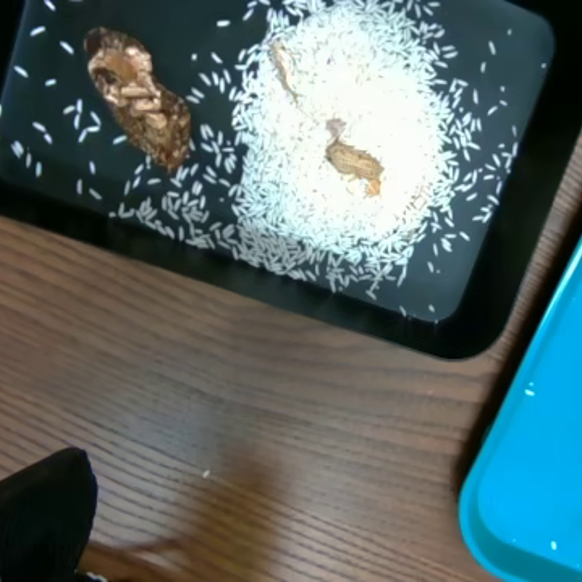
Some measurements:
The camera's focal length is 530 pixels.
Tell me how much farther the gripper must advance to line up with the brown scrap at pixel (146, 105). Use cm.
17.1

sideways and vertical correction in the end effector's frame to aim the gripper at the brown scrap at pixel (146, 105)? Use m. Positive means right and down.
[-0.088, -0.045]

